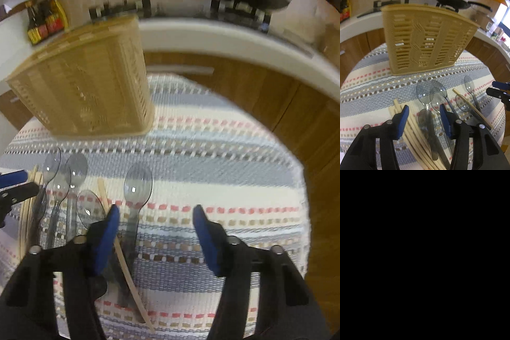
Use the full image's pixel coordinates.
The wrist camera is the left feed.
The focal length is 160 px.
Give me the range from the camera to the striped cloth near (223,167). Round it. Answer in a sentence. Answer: The camera depth at the striped cloth near (223,167) is 21 cm.
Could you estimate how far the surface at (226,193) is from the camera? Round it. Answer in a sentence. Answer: Along the camera's viewing axis, the surface at (226,193) is 19 cm out.
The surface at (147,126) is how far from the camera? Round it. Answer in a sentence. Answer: Measured from the camera, the surface at (147,126) is 23 cm away.
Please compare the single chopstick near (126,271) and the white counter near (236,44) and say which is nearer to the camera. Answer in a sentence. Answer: Weighing the single chopstick near (126,271) against the white counter near (236,44) for camera distance, the nearer is the single chopstick.
